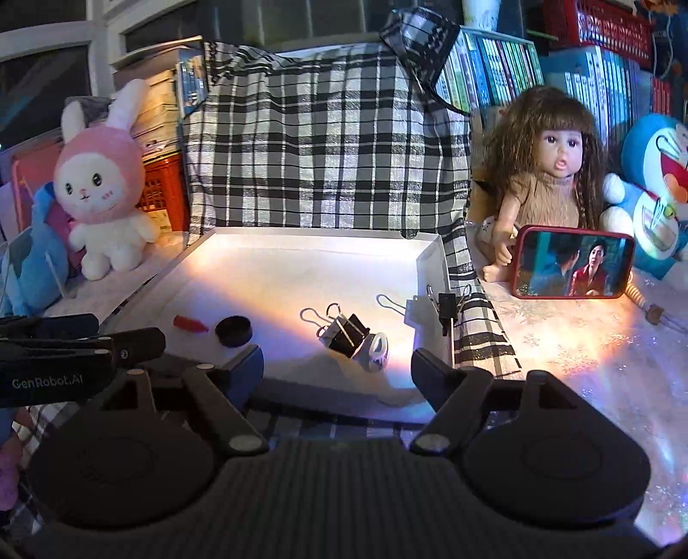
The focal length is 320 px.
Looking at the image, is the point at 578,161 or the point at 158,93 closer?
the point at 578,161

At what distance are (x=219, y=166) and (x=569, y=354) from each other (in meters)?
0.47

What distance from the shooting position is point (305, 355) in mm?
257

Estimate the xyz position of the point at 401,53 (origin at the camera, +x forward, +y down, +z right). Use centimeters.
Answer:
(32.6, -27.4, 7.7)

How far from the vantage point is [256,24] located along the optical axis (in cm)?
57.6

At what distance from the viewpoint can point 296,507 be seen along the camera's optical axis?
0.130ft

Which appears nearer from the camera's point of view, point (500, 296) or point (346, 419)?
point (346, 419)

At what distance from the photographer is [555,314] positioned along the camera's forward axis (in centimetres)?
27.4

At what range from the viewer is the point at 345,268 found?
1.185 ft

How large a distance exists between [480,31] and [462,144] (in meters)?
0.23

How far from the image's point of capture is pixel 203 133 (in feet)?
1.29

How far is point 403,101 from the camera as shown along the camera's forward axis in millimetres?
357

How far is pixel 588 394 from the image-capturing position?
187 millimetres

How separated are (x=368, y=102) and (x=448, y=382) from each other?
1.222 feet

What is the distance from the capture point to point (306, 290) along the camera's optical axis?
33.3 centimetres

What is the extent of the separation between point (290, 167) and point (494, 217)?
27.5 cm

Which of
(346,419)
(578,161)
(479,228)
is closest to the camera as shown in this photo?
(346,419)

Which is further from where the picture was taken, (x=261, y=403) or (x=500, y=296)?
(x=500, y=296)

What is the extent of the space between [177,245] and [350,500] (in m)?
0.51

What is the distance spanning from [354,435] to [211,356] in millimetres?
143

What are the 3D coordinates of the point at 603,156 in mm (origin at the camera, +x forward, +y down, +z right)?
(272, -142, 322)

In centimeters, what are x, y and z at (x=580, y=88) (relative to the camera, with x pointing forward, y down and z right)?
(30.9, -27.0, 35.1)

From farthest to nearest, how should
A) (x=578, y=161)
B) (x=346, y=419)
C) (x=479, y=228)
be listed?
1. (x=479, y=228)
2. (x=578, y=161)
3. (x=346, y=419)
